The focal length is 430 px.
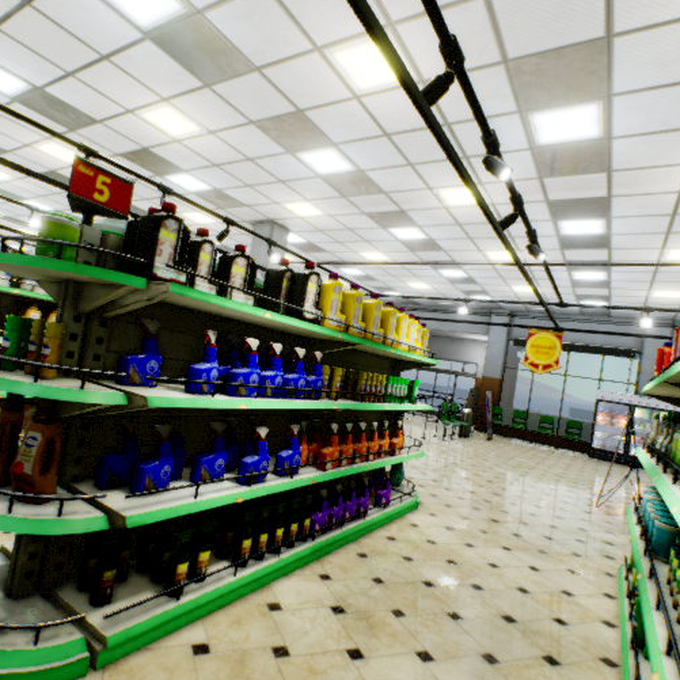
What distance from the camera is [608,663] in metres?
2.91

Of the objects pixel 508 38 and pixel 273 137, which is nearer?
pixel 508 38

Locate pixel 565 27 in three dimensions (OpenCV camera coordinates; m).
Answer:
(2.03, -2.82, 4.08)

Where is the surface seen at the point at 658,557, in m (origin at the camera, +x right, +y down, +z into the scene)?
(2.05, 1.40, 2.86)

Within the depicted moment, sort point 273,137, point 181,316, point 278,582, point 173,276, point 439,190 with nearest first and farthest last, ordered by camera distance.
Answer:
point 173,276
point 181,316
point 278,582
point 273,137
point 439,190

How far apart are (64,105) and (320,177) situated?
13.9 ft

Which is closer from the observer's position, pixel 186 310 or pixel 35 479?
pixel 35 479

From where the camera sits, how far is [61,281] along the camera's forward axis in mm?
2457

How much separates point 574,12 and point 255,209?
7.54 metres

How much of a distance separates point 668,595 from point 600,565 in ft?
9.38

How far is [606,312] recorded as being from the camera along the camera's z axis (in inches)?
611

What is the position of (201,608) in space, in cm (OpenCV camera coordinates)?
(-85, 164, 258)

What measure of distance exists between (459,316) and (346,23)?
1558cm

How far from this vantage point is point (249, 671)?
2.22m

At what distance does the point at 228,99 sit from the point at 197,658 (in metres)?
6.25

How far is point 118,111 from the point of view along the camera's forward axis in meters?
6.70

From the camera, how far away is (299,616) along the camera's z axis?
2779mm

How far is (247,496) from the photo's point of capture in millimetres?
2807

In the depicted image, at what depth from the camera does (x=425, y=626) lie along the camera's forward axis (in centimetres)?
294

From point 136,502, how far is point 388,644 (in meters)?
1.77

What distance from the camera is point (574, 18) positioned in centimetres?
397

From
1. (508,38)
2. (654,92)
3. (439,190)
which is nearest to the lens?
(508,38)

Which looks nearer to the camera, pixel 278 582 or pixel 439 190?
pixel 278 582
